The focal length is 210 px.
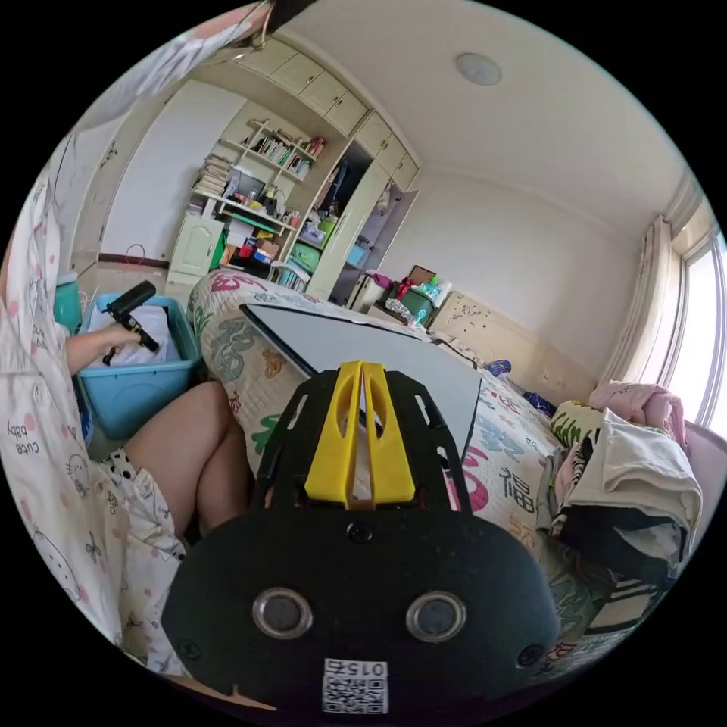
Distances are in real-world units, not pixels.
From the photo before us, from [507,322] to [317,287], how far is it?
11.231 feet

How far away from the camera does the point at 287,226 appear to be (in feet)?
8.967

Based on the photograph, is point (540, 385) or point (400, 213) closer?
point (540, 385)

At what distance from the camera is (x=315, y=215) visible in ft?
9.923

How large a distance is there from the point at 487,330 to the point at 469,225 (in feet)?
6.603

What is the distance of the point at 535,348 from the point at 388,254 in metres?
3.227

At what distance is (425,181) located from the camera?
338.9 centimetres

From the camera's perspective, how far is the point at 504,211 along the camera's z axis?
8.906 ft

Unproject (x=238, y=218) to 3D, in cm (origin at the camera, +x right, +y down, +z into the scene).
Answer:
(-177.3, -214.8, 229.6)

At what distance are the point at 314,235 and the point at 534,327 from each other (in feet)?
12.918

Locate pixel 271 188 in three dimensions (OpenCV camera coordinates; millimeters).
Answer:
(-1482, -2917, 2539)

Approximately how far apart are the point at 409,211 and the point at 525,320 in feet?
10.146

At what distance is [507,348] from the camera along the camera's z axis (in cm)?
293.8

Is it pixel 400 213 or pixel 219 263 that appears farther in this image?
pixel 400 213

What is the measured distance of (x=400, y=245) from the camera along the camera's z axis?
12.502ft

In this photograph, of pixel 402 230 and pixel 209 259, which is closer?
pixel 209 259

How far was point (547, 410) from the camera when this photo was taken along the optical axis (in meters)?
2.175

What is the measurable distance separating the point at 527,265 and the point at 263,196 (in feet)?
14.593

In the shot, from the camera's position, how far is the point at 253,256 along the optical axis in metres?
2.811

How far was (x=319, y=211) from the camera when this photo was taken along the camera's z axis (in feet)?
9.958

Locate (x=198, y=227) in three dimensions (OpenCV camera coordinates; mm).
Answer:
(-2105, -1800, 1868)
